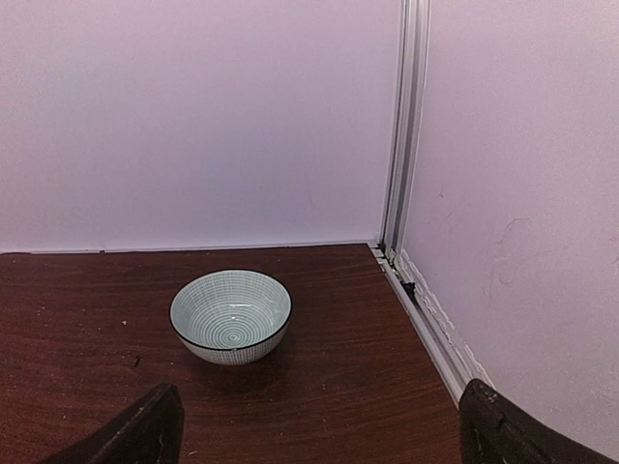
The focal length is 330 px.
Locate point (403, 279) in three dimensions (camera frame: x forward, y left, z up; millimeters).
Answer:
(470, -132, -74)

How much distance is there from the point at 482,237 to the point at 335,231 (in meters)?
0.260

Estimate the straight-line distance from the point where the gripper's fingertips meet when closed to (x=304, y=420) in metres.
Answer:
0.180

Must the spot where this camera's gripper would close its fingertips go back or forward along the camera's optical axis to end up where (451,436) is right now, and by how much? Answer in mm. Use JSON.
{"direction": "forward", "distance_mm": 127}

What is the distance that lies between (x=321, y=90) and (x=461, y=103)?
19.6 cm

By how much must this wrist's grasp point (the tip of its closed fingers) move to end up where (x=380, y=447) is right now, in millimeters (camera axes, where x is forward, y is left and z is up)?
(124, -50, -117)

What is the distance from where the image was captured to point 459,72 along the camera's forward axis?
1.106 feet

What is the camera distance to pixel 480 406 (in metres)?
0.078

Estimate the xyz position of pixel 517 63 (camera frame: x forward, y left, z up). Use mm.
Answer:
(240, -191, 157)

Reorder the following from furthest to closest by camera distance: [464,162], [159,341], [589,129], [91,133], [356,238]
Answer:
[356,238]
[91,133]
[464,162]
[159,341]
[589,129]

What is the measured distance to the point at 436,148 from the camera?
41.0cm

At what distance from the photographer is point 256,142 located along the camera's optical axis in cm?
45.4

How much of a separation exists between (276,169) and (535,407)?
0.440 m

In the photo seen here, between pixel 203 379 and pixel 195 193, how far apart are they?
0.289 m

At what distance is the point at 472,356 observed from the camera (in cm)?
32.8

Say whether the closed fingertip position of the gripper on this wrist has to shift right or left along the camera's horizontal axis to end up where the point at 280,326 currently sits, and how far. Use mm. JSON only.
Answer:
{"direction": "left", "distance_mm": 32}

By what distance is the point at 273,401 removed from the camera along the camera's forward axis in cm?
25.5

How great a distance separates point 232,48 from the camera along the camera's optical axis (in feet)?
1.288

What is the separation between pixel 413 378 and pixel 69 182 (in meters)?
0.553

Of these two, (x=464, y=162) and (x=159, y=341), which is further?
(x=464, y=162)

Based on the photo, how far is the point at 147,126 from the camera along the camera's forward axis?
41.5 cm

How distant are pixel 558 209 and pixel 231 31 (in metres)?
0.434

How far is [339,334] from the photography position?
1.092ft

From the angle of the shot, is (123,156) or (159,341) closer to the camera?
(159,341)

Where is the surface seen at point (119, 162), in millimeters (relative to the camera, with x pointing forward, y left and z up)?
(428, 294, 100)

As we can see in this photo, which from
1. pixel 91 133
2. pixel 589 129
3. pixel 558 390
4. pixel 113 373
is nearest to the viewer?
pixel 589 129
